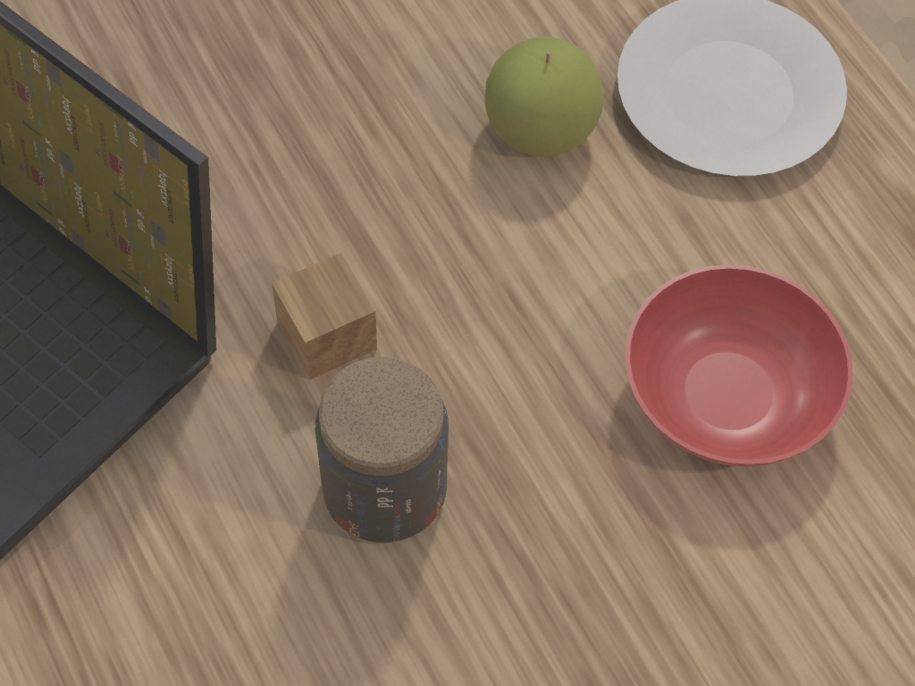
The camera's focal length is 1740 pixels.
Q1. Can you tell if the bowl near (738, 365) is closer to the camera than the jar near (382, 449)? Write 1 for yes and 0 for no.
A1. 0

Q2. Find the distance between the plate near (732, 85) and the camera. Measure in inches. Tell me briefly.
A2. The camera is 49.9in from the plate near (732, 85).

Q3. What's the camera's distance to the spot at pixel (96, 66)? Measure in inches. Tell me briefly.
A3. Roughly 50.0in.

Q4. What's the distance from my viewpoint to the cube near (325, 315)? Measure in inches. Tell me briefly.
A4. Approximately 43.8in.

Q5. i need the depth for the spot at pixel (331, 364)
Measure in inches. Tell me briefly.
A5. About 45.0in from the camera.

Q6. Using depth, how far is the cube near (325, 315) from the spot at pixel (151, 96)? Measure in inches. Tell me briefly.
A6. I get 10.1in.

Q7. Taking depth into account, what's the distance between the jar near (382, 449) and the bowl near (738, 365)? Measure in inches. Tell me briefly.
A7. The distance is about 11.0in.

